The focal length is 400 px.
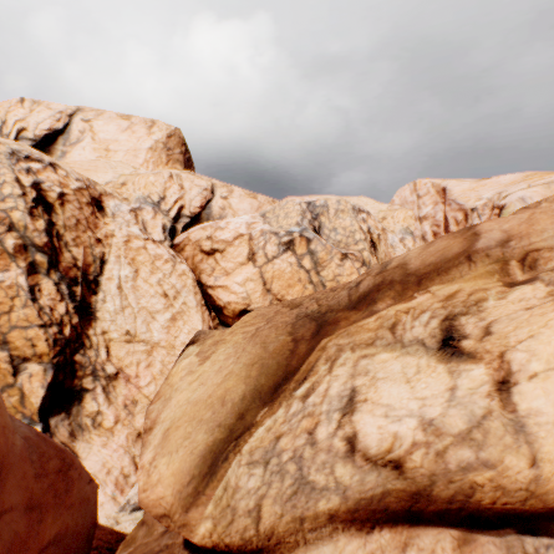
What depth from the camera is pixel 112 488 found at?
71.7 ft

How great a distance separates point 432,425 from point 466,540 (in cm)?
138

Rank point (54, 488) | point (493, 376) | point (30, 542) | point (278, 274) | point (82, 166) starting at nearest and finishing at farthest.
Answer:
point (493, 376)
point (30, 542)
point (54, 488)
point (278, 274)
point (82, 166)

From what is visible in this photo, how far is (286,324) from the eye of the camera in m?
7.90

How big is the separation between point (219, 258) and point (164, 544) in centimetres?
3031

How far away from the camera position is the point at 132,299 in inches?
1181

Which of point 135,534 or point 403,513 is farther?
point 135,534

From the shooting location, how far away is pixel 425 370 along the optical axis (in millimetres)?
4908

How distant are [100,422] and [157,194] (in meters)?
20.6

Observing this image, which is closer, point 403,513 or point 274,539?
point 403,513

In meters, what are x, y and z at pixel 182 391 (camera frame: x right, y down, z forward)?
(-1.59, 1.94, 6.54)

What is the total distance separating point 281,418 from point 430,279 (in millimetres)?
4166

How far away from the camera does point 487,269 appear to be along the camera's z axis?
290 inches

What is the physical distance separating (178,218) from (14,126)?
42818 mm

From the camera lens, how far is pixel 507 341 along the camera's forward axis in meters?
4.16

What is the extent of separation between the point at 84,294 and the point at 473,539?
28213 millimetres

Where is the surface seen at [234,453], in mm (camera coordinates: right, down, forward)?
(-560, 2349, 5089)

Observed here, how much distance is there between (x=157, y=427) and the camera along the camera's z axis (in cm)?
612

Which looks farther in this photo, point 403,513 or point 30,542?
point 30,542

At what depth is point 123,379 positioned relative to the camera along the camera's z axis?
26741 millimetres

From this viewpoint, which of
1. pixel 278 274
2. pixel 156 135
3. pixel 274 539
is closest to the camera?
pixel 274 539

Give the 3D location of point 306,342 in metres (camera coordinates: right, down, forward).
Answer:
(0.54, 1.21, 7.09)

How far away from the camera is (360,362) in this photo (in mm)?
6259
